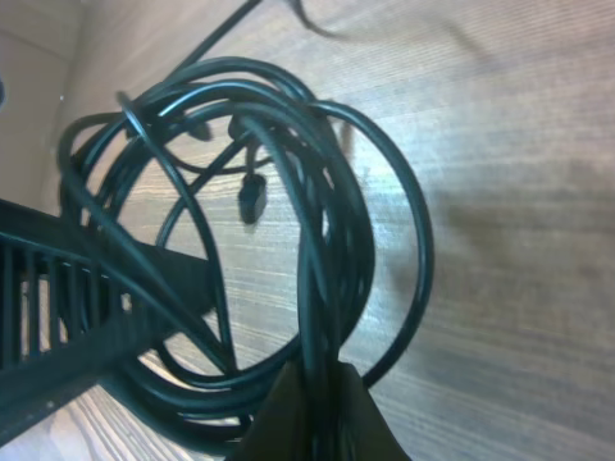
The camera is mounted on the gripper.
If the gripper were to line up with the smaller plug near <254, 185>, would it shift left or right? Reply in plain English. -> Compared with the jaws, the smaller plug near <254, 185> is off to the left.
How far forward must the end effector still travel before its fingertips draw level with the smaller plug near <254, 185> (m)? Reply in plain English. -> The forward offset of the smaller plug near <254, 185> from the gripper's fingertips along the gripper's pointing direction is 0.192 m.
